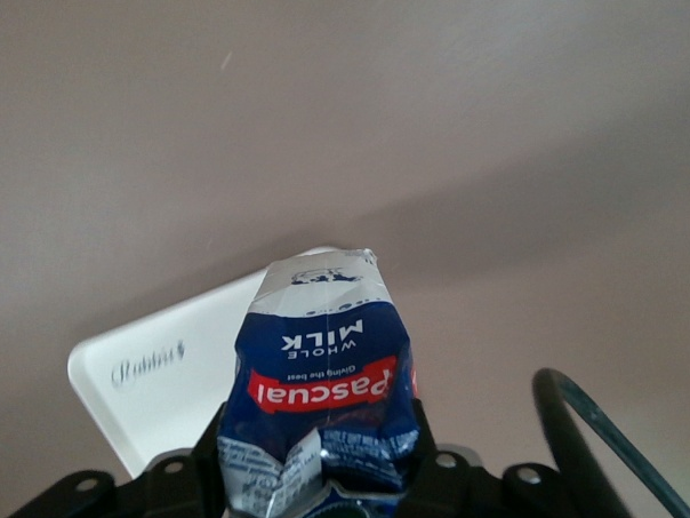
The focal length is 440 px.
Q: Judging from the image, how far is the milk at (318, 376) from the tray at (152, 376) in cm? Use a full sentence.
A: Between the milk at (318, 376) and the tray at (152, 376), the distance is 37.6 cm.
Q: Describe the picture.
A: A black gripper holds a blue and white Pascual whole milk carton, seen upside down, above a white tray on a plain surface, with a dark cable at the right.
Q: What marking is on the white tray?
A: It has dark, script-style lettering on it.
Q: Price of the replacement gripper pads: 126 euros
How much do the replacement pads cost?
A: 126 euros
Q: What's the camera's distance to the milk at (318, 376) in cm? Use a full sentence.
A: The milk at (318, 376) lies at roughly 12.6 cm from the camera.
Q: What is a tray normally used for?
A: Holding or carrying things
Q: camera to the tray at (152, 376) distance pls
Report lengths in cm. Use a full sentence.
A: Relative to the camera, the tray at (152, 376) sits at a depth of 44.2 cm.
